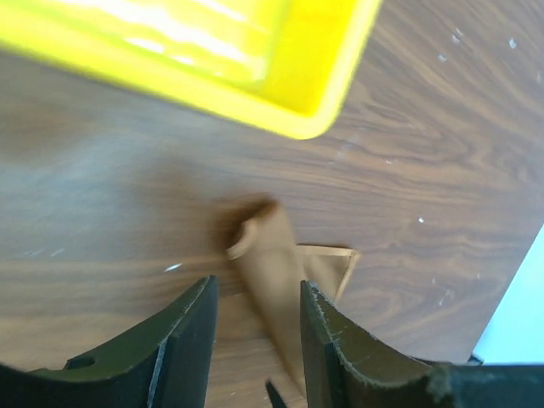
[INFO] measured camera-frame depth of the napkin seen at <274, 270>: 30cm
